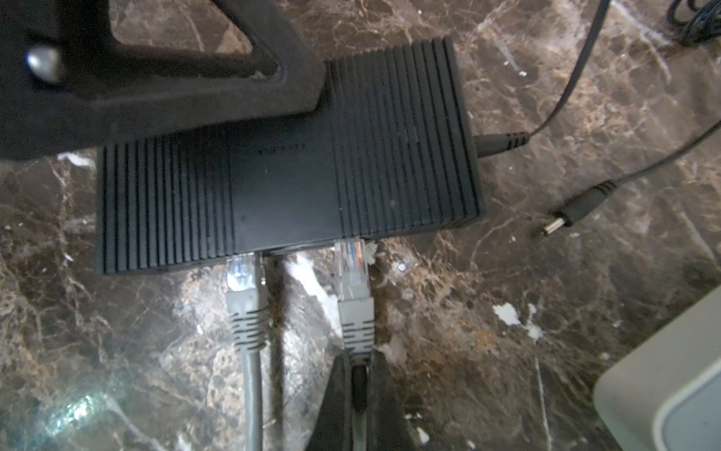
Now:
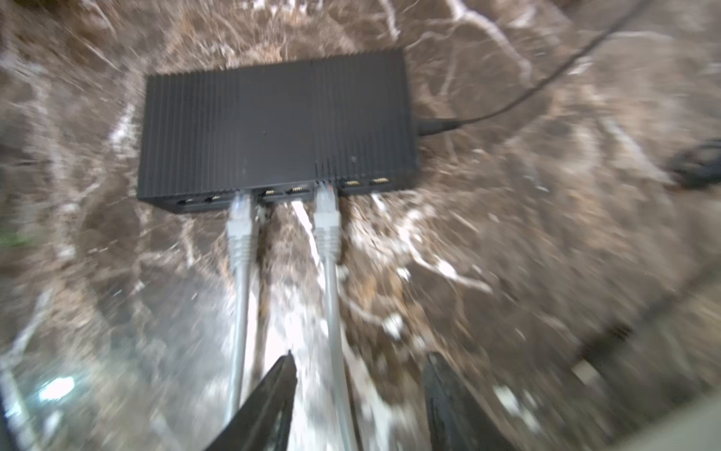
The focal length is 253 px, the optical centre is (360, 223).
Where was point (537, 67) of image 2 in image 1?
out of view
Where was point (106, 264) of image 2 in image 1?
[25, 240]
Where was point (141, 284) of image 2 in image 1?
[70, 256]
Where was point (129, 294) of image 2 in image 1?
[57, 269]
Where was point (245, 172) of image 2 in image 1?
moved
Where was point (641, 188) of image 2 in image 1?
[637, 54]
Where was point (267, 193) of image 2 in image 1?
moved
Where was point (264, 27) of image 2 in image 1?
out of view
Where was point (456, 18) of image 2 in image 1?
out of view
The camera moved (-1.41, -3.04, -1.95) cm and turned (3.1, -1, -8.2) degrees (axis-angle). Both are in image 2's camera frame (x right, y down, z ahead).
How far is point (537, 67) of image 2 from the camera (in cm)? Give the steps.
In image 1: out of view, so can't triangulate
Depth ≈ 15.7 cm
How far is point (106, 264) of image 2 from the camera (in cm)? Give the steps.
In image 1: (25, 240)
Lens distortion: small
Without the rotation = (25, 240) rotated by (-3.1, 1, 8.2) degrees = (37, 207)
Disparity in x = 37 − 106 = -69 px
Pixels from centre = 37 − 360 = -323 px
Depth = (focal length × move right − pixels from centre × move ahead) / disparity = (253 × (-1.41) − (-323) × (-1.95)) / (-69) = (-356.73 − 629.85) / (-69) = -986.58 / (-69) = 14.3 cm
